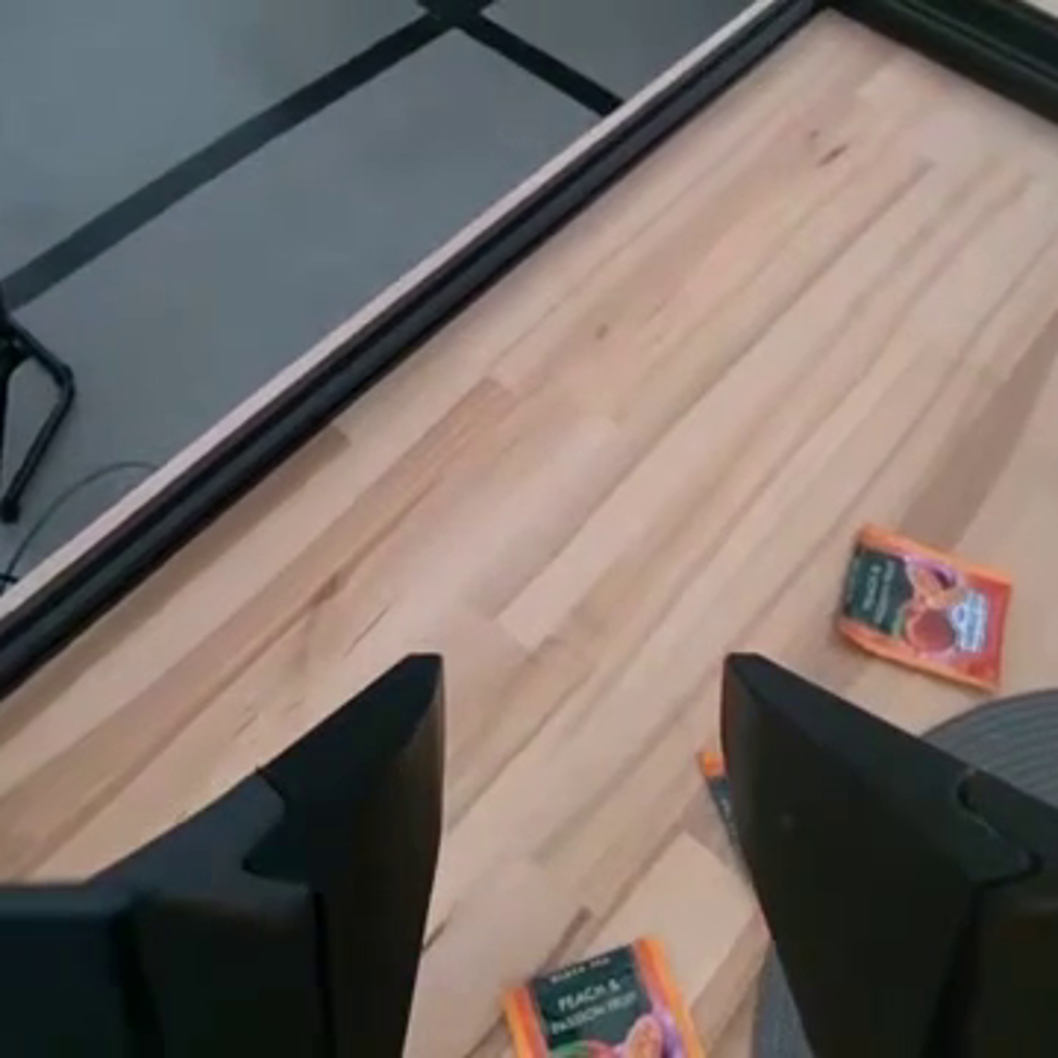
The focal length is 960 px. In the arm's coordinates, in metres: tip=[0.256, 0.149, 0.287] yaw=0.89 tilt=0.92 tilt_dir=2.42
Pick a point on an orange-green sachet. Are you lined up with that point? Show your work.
Orange-green sachet: pixel (921, 601)
Going straight down, the gripper lands at: (489, 1007)
Gap right in the image ≈ 0.201 m
Gap up in the image ≈ 0.171 m
Image right, in the arm's axes = (cos(yaw), sin(yaw)) = (cos(0.89), sin(0.89)) = (0.629, 0.777)
Image up, in the arm's axes = (-sin(yaw), cos(yaw)) = (-0.777, 0.629)
Move = gap right × image right + gap up × image up = 0.201 × (0.629, 0.777) + 0.171 × (-0.777, 0.629) = (-0.006, 0.264) m
New position = tip + move = (0.256, 0.149) + (-0.006, 0.264) = (0.250, 0.413) m
Length of the move = √((-0.006)² + 0.264²) = 0.264 m
Lined up (within 0.02 m)? 0.264 ≥ 0.02, so no
